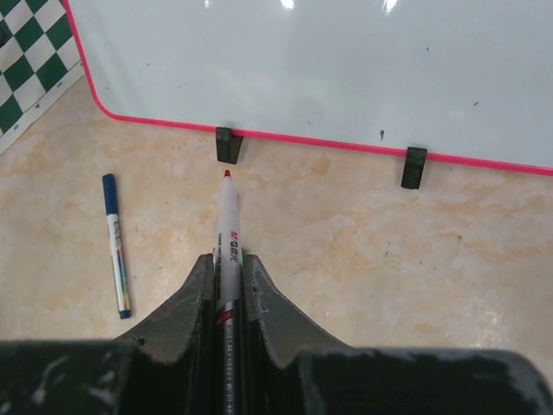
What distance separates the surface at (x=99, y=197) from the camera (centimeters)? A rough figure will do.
Roughly 39 cm
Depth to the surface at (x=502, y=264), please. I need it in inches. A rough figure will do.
Roughly 12 in
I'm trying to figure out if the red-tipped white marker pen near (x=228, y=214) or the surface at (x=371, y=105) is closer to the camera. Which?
The red-tipped white marker pen near (x=228, y=214)
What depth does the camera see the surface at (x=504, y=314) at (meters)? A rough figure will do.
Roughly 0.29 m
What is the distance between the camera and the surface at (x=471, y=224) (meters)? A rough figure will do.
Roughly 0.30 m
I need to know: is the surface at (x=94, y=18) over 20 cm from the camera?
Yep
